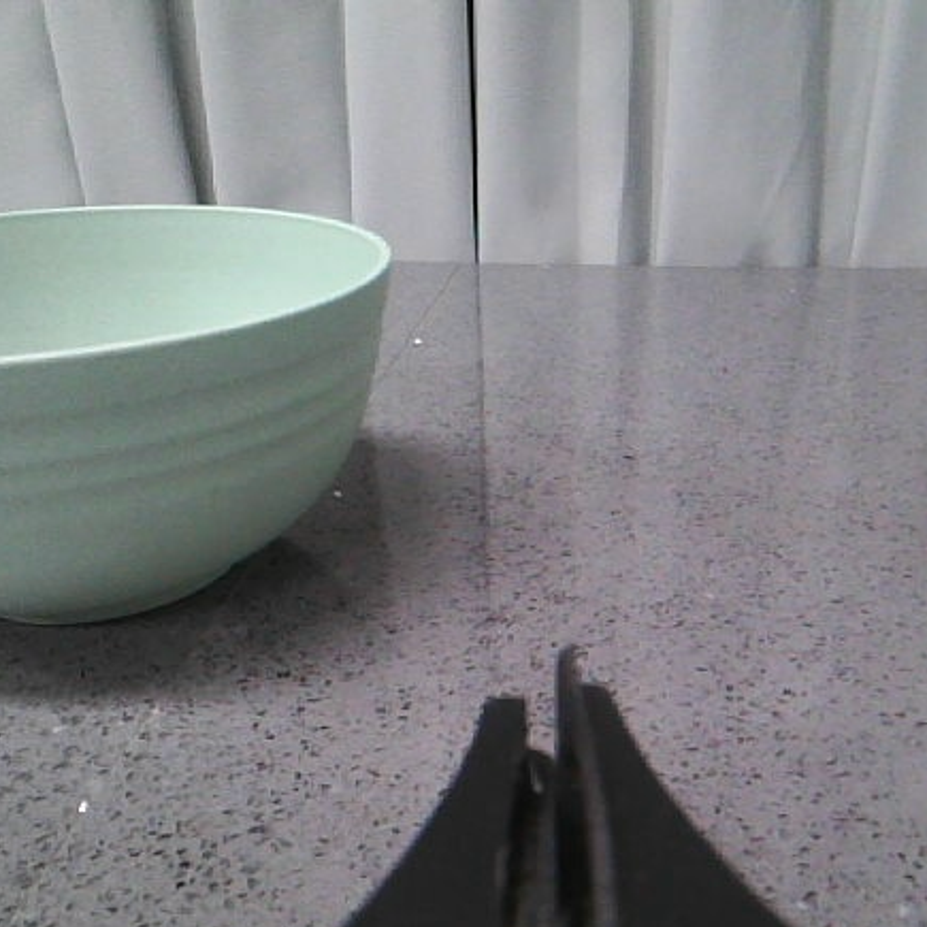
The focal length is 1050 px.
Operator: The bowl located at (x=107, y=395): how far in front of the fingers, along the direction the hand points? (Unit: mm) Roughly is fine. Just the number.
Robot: 126
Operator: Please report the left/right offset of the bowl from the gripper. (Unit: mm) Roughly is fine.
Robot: left 97
